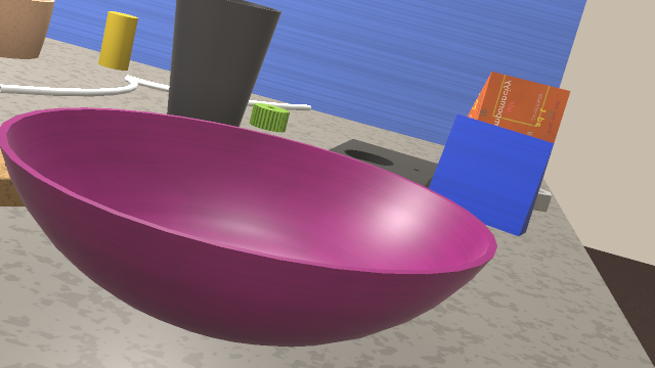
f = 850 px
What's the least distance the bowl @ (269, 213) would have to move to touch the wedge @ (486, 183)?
18.8 centimeters.
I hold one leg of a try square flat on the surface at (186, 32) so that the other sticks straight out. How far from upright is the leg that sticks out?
83°.
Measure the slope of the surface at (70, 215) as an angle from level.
65°.
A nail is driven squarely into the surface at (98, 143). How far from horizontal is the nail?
34°.
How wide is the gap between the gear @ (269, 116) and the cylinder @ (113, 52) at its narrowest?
17.5 centimeters.
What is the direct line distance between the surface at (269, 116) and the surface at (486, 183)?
21.0 centimeters.
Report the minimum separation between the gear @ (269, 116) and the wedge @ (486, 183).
16.6 centimeters.
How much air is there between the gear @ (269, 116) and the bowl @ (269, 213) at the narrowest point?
29.0 centimeters.
